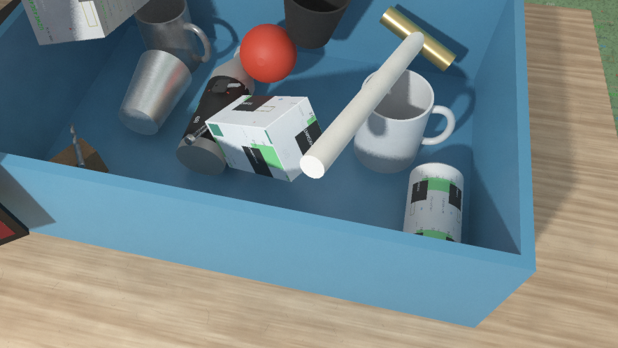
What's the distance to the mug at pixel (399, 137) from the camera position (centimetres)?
approx. 57.2 centimeters

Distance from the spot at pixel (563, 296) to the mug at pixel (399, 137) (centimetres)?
approx. 26.5 centimeters

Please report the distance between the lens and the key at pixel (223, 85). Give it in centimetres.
approx. 62.7 centimeters

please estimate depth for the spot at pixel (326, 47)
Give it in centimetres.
approx. 74.9 centimeters

